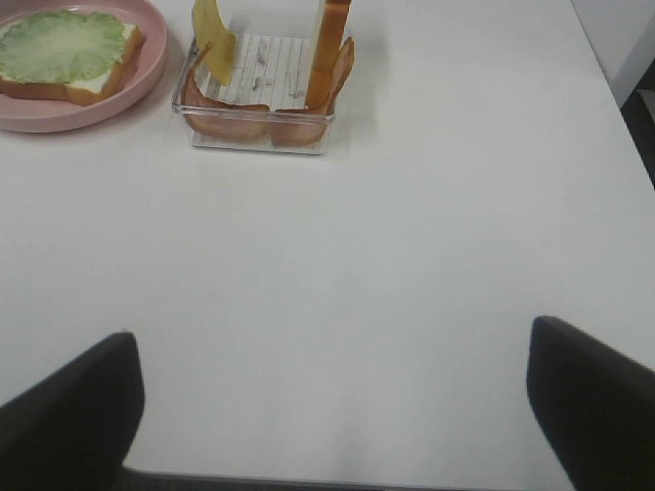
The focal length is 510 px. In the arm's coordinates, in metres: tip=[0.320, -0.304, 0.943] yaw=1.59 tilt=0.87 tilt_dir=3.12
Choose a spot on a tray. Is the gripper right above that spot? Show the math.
Tray: at (256, 117)
Spot straight below the gripper: (301, 452)
Error right in the picture ~ -0.041 m
Error up in the picture ~ 0.252 m
Picture right, in the arm's axes = (cos(yaw), sin(yaw)) = (cos(1.59), sin(1.59)) = (-0.019, 1.000)
Picture up, in the arm's axes = (-sin(yaw), cos(yaw)) = (-1.000, -0.019)
Move = error right * picture right + error up * picture up = -0.041 * (-0.019, 1.000) + 0.252 * (-1.000, -0.019) = (-0.251, -0.046) m
Target = tip + move = (0.320, -0.304) + (-0.251, -0.046) = (0.069, -0.350) m
Length of the move = sqrt((-0.251)**2 + (-0.046)**2) = 0.255 m
Lined up (within 0.02 m)? 0.255 >= 0.02, so no
